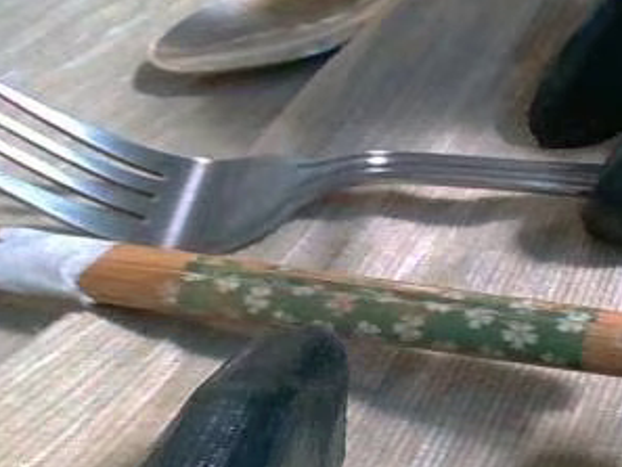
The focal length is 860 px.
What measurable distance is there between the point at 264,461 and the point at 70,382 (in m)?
0.082

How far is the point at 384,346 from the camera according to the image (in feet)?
0.451

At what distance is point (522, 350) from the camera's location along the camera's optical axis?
4.47 inches

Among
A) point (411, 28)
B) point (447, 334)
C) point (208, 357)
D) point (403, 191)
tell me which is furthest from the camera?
point (411, 28)

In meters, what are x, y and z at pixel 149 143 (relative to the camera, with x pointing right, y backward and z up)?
(-0.035, -0.201, 0.020)

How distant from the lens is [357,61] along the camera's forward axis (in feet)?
0.659

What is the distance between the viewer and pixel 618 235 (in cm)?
14.0

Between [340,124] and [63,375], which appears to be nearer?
[63,375]

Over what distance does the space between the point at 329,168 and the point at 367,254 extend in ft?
0.065

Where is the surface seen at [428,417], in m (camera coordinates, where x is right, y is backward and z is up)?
(0.018, -0.129, -0.029)

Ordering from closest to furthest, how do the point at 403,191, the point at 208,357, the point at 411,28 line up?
the point at 208,357, the point at 403,191, the point at 411,28

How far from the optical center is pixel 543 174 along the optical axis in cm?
15.6

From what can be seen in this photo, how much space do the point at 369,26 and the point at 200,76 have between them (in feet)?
0.144

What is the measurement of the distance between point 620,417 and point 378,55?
110mm

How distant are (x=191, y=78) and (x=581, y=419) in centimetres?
13.6

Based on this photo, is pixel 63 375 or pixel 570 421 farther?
pixel 63 375

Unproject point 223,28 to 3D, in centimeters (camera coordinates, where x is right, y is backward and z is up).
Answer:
(-2.2, -23.2, 5.3)

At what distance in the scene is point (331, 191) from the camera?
0.168 metres

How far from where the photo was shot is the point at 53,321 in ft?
0.513

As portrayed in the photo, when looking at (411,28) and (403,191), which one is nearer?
(403,191)

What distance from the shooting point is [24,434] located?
0.140m

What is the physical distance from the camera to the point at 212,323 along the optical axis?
0.142 meters
